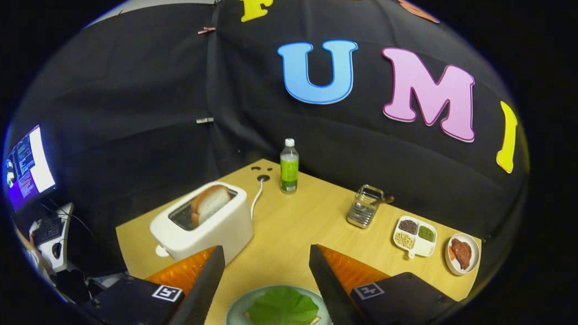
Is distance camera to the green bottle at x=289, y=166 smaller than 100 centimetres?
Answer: Yep.
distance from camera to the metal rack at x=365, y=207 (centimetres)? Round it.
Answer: 47 centimetres.
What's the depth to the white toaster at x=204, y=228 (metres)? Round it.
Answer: 0.24 metres.
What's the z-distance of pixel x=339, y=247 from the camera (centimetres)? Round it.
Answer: 40 centimetres.
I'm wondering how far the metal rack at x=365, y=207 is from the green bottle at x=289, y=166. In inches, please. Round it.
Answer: 11 inches.
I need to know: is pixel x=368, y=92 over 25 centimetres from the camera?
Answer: Yep.
